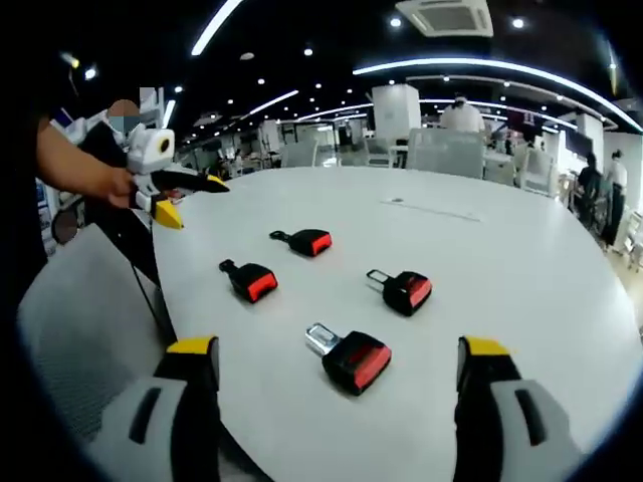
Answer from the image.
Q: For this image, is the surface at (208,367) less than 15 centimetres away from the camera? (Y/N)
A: Y
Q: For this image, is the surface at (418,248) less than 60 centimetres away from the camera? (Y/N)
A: Y
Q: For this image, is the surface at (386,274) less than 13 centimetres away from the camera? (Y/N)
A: N
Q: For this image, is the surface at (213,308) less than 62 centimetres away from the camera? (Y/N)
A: Y
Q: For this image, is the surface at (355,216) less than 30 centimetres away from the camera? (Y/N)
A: N
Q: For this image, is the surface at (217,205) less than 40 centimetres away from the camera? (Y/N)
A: N
